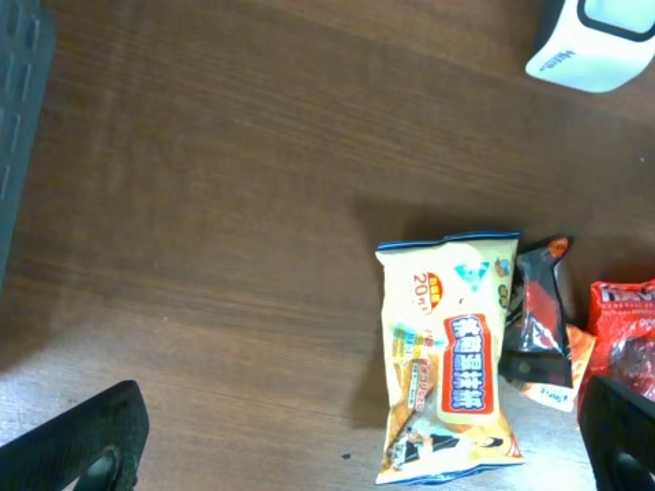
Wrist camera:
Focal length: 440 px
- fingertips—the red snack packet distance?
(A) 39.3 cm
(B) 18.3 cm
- A
